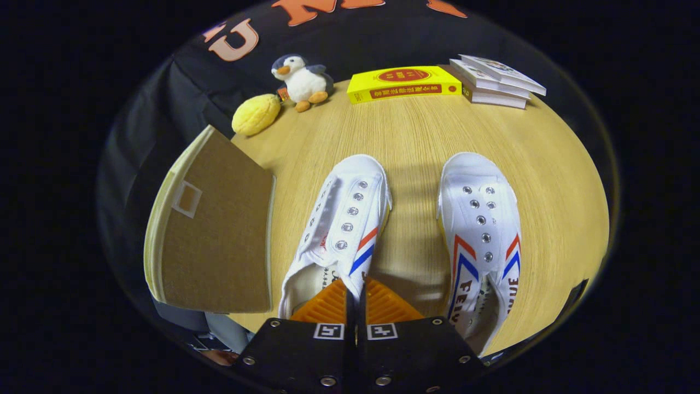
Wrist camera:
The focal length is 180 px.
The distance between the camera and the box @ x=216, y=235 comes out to 0.156 metres.
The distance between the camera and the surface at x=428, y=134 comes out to 0.251 metres.
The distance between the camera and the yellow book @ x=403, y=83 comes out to 0.289 metres.
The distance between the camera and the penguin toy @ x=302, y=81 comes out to 0.354 metres.
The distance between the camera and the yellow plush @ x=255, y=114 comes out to 0.396 metres.
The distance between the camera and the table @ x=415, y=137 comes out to 0.256 metres.
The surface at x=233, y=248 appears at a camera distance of 0.176 metres.
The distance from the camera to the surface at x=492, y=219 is 0.124 metres.
